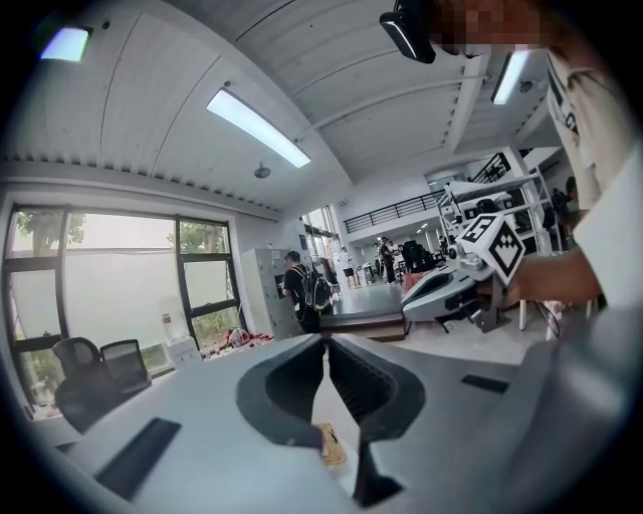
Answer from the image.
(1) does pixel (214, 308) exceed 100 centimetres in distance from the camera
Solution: yes
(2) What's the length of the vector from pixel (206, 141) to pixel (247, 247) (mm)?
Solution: 1883 millimetres
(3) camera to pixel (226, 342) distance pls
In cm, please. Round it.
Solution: 204 centimetres
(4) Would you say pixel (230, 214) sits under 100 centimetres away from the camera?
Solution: no
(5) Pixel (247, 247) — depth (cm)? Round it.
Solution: 270 centimetres
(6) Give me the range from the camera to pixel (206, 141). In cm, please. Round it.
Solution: 118 centimetres
